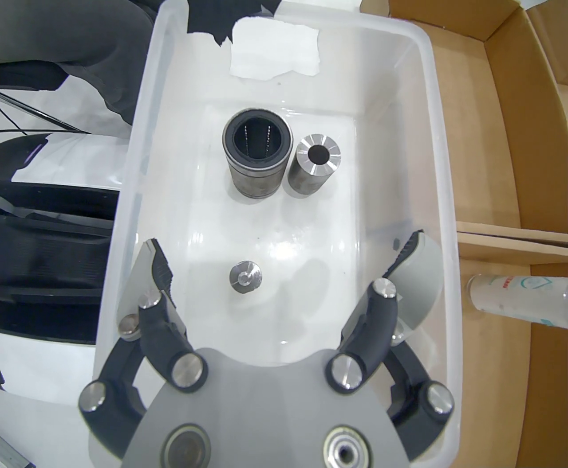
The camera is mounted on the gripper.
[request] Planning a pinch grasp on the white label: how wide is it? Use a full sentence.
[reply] The width of the white label is 0.047 meters.
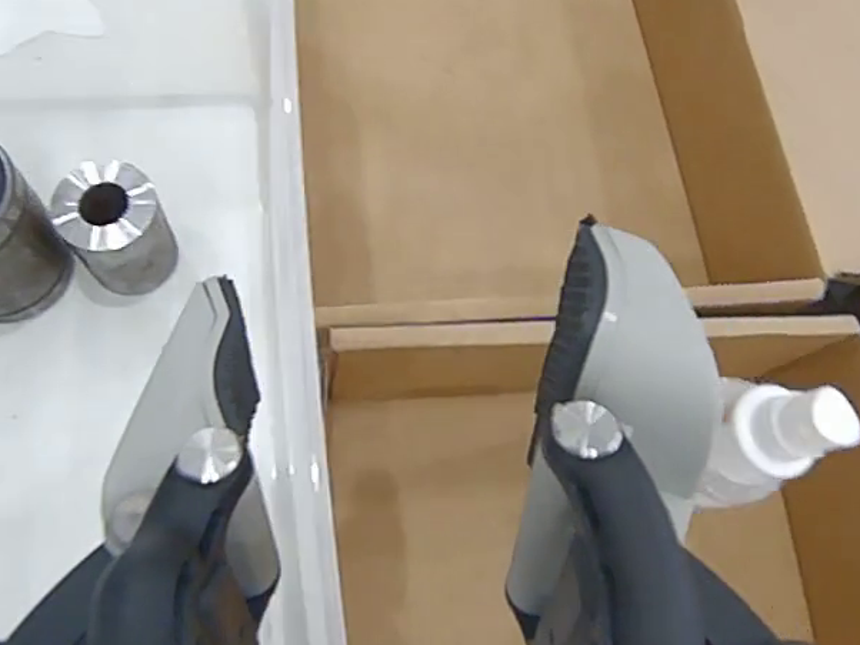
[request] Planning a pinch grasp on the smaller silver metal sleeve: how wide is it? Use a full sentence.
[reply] The width of the smaller silver metal sleeve is 0.036 meters.
